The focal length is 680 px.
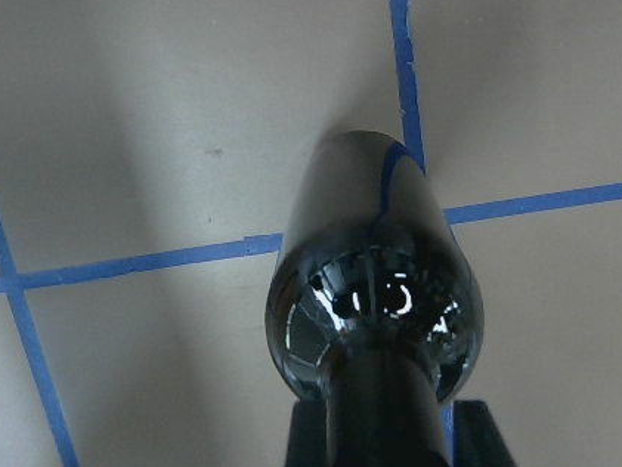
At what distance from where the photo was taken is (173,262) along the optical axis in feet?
1.321

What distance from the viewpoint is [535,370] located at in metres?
0.428

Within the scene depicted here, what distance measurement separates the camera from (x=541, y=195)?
0.383 m

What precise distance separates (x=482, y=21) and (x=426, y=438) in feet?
0.831

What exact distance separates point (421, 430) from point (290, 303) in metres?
0.073

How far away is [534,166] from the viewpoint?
1.235 ft

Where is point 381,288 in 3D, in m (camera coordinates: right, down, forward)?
(0.022, 0.017, 0.209)

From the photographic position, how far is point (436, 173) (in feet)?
1.244

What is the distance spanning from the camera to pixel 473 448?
13.7 cm

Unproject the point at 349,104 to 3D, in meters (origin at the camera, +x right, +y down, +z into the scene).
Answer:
(0.021, -0.070, 0.365)

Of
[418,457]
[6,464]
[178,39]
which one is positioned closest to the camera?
[418,457]

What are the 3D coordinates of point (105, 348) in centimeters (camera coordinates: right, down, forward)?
(-12.4, 6.9, 42.5)

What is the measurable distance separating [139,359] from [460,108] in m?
0.243

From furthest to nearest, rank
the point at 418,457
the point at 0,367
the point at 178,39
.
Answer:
the point at 0,367
the point at 178,39
the point at 418,457

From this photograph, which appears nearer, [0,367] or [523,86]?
[523,86]

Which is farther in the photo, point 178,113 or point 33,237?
point 33,237

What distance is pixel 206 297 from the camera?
412mm

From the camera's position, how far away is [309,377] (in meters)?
0.213

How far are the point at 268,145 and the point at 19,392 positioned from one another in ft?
0.731

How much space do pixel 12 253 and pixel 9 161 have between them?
2.17 inches

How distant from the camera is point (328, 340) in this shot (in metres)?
0.208

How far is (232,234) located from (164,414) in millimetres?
132
